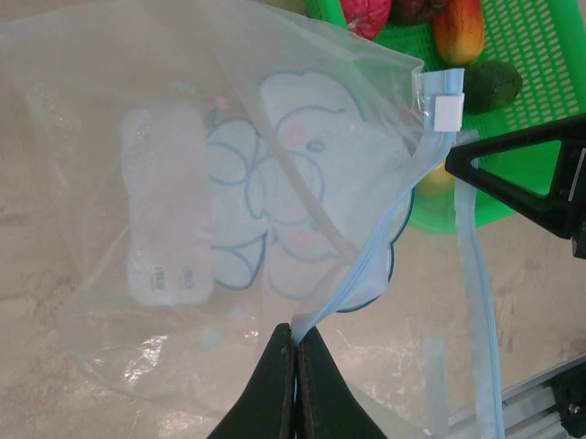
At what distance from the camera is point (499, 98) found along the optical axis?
367 mm

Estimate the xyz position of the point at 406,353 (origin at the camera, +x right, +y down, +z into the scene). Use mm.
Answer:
(123, 143, 372)

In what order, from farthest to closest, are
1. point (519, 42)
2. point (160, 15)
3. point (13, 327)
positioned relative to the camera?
point (519, 42) > point (160, 15) > point (13, 327)

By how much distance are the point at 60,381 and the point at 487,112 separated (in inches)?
19.12

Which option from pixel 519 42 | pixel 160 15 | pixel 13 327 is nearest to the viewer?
pixel 13 327

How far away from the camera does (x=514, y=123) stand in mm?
407

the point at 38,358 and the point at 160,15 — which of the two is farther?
the point at 160,15

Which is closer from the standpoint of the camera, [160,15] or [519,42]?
[160,15]

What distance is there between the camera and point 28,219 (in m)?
0.29

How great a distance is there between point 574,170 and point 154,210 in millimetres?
289

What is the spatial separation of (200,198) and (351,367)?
0.22 metres

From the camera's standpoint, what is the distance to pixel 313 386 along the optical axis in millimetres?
65

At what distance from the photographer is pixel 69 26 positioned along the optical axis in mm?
312

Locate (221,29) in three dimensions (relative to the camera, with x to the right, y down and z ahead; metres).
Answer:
(-0.064, -0.175, 0.330)

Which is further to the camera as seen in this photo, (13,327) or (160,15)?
(160,15)

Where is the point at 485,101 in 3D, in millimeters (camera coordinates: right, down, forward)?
(205, -121, 370)

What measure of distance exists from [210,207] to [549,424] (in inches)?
18.05

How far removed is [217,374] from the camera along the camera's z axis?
31.7 centimetres

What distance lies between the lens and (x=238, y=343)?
0.32 meters

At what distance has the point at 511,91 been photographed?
14.54 inches

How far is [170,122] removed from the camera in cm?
31.2

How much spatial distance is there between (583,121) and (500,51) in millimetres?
282

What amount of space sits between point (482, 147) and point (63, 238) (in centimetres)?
32.4
